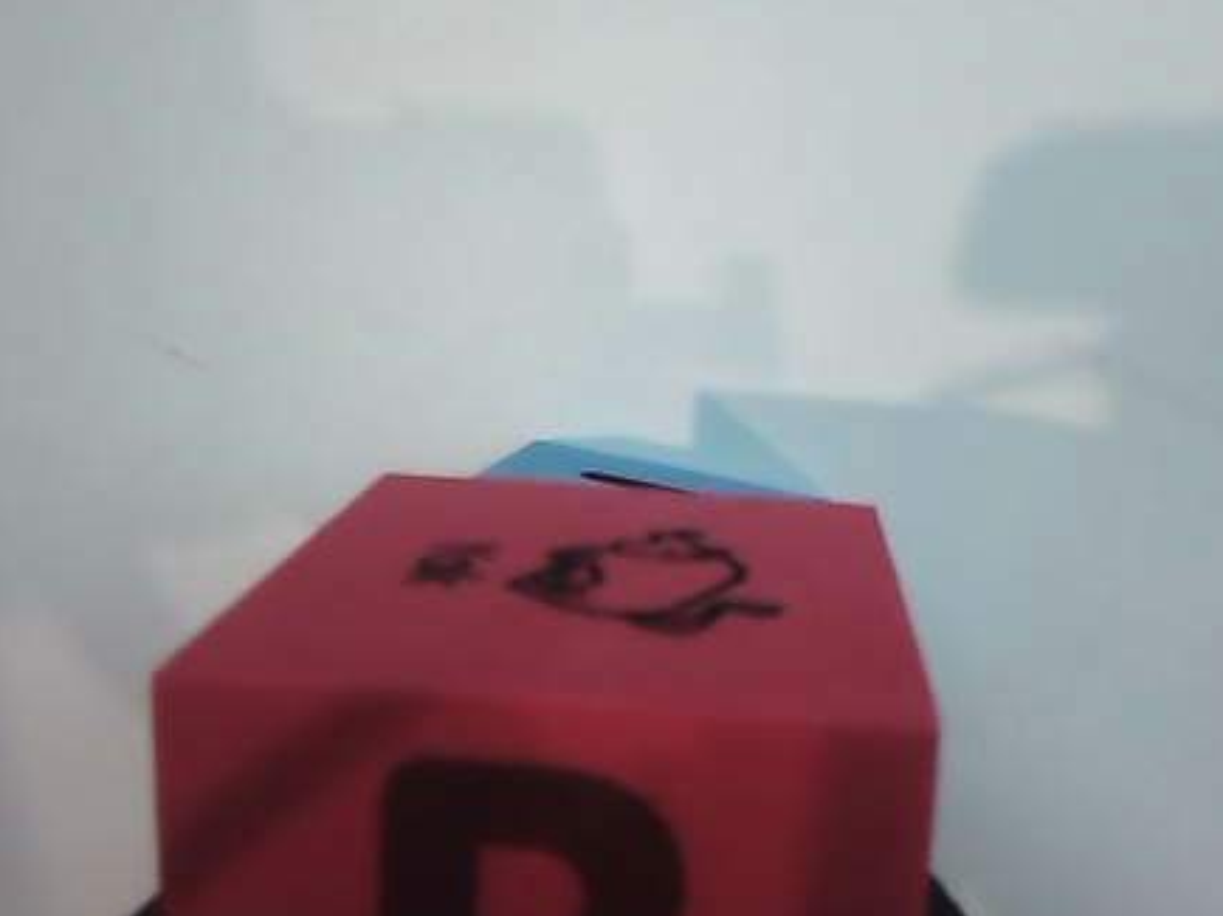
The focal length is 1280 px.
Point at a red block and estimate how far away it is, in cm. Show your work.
Location: (548, 773)
Endpoints: (159, 776), (931, 776)
Apparent span = 931 - 159 = 772 px
Real span ≈ 4.6 cm
Distance from the camera = focal length * real span / apparent span = 1280 * 4.6 / 772 = 7.6 cm
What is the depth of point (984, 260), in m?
0.193
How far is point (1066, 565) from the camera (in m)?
0.197
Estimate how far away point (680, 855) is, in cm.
7.7
